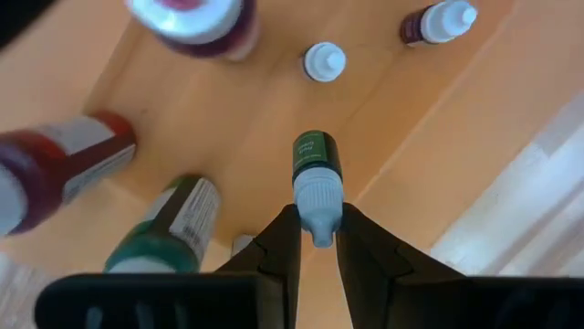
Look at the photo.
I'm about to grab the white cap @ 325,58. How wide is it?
1.9 centimeters
